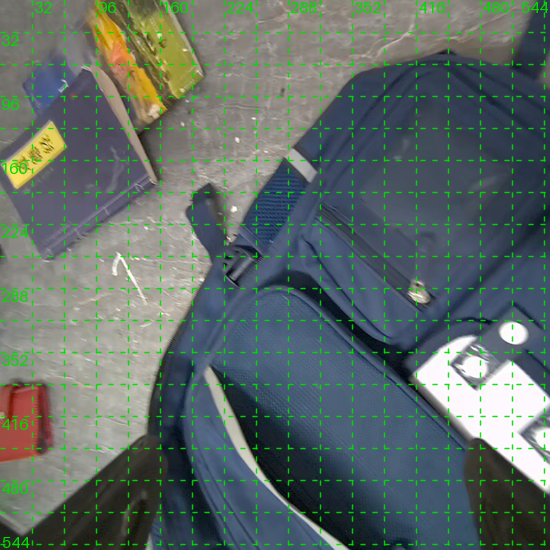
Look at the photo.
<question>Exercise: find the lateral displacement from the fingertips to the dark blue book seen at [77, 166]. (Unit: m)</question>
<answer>0.265m to the left</answer>
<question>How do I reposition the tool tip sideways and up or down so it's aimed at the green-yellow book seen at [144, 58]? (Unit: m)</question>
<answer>0.185m to the left / 0.136m up</answer>
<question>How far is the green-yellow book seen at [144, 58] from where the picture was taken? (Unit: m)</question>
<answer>0.345m</answer>
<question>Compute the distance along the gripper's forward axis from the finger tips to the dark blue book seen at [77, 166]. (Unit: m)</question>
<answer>0.308m</answer>
